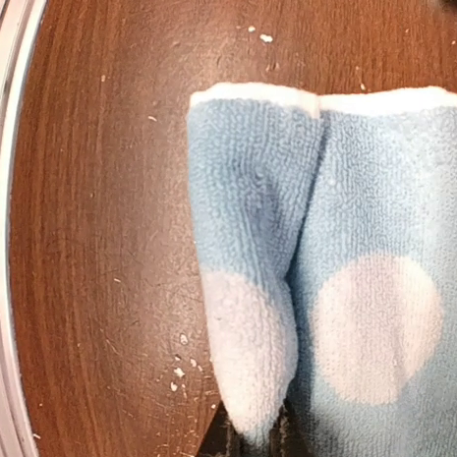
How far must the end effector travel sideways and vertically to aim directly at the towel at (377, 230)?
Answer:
1.3in to the right / 2.0in up
